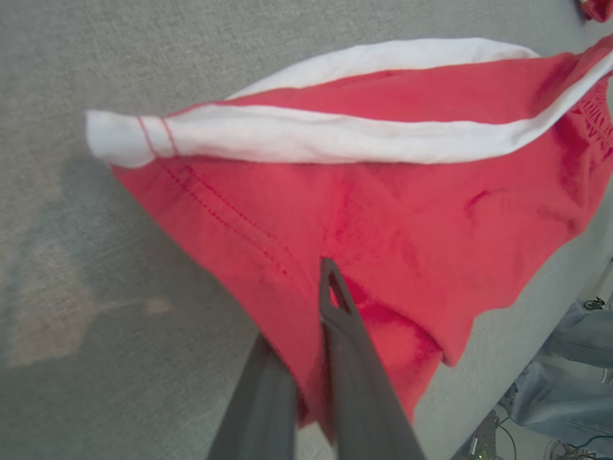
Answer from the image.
Query: I'd like the distance from the camera to the spot at pixel [68, 129].
Result: 4.2 in from the camera.
Query: I'd like the distance from the camera to the spot at pixel [23, 126].
Result: 4.0 in from the camera.
Query: I'd like the distance from the camera to the spot at pixel [77, 223].
Result: 4.2 in from the camera.
Query: I'd like the distance from the camera to the spot at pixel [145, 406].
Result: 4.5 in from the camera.
Query: I'd like the distance from the camera to the spot at pixel [415, 87].
Result: 6.2 in from the camera.
Query: I'd like the distance from the camera to the spot at pixel [427, 135].
Result: 6.0 in from the camera.
Query: What distance is the spot at pixel [430, 23] from the camera at?
Result: 7.8 in, roughly.
Query: What's the distance between the spot at pixel [145, 406] and the spot at pixel [415, 87]?
Result: Best guess: 7.3 in.
